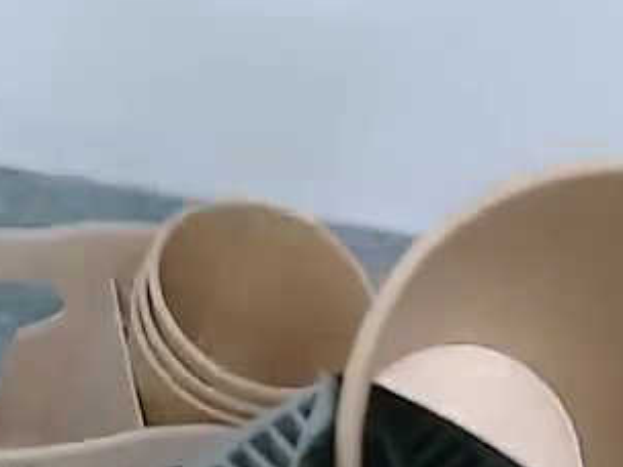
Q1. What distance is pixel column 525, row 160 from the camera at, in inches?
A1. 22

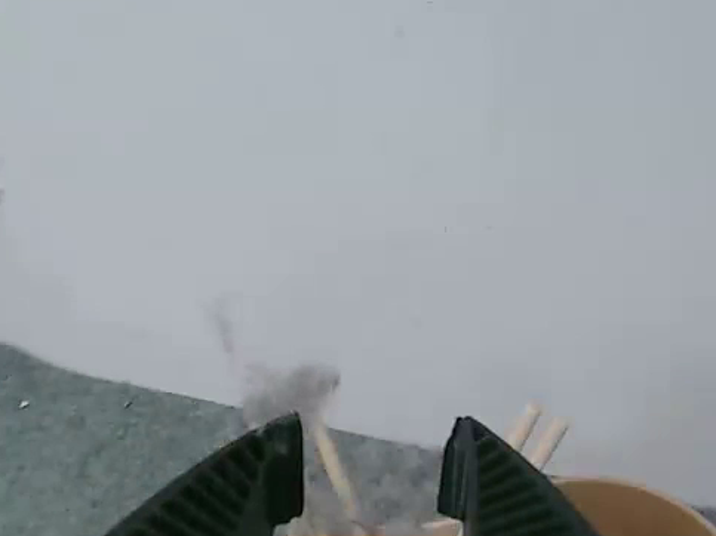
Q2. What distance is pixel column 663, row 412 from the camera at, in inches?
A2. 16

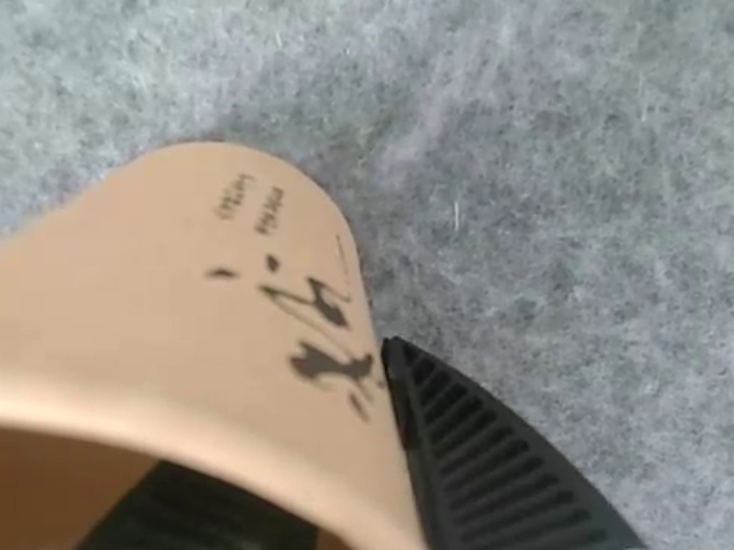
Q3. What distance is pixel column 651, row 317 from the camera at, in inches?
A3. 6

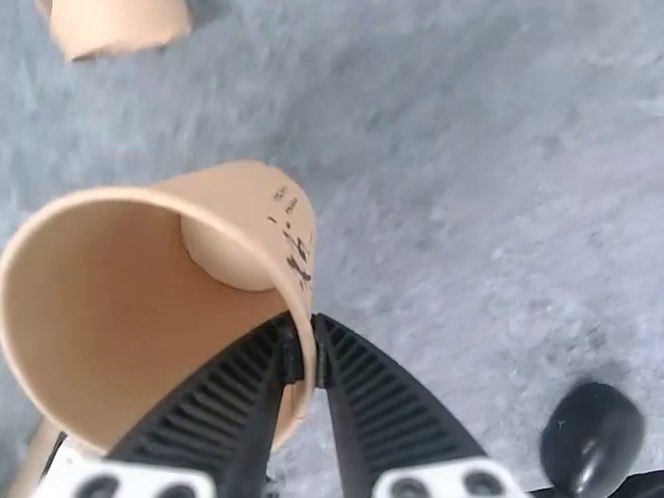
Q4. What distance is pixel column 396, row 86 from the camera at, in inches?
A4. 10

